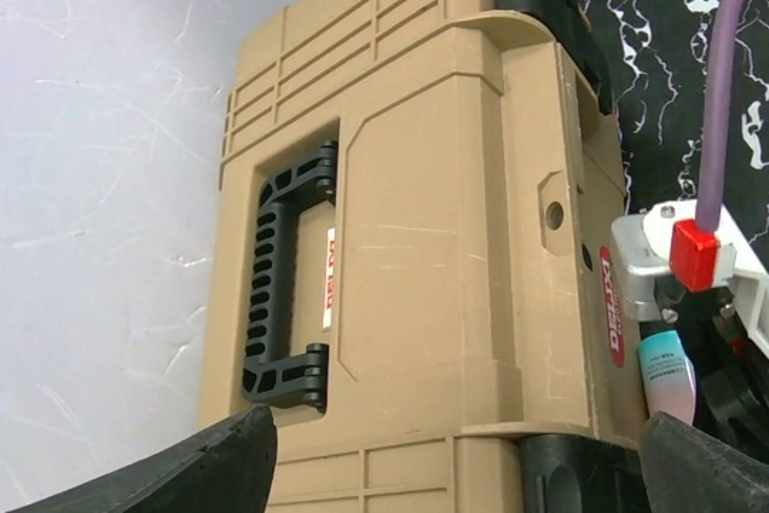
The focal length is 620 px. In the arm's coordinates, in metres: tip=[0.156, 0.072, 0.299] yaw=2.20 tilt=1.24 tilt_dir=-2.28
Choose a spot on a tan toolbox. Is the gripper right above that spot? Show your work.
Tan toolbox: pixel (425, 177)
Where the gripper would land: (584, 448)
Error right in the image ≈ -0.071 m
Error up in the image ≈ 0.130 m
Image right, in the arm's axes = (cos(yaw), sin(yaw)) = (cos(2.20), sin(2.20)) = (-0.589, 0.808)
Image up, in the arm's axes = (-sin(yaw), cos(yaw)) = (-0.808, -0.589)
Move = error right × image right + error up × image up = -0.071 × (-0.589, 0.808) + 0.130 × (-0.808, -0.589) = (-0.063, -0.134) m
Target = tip + move = (0.156, 0.072) + (-0.063, -0.134) = (0.093, -0.062) m
Distance to move = √((-0.063)² + (-0.134)²) = 0.148 m
Lined up (within 0.02 m)? 0.148 ≥ 0.02, so no
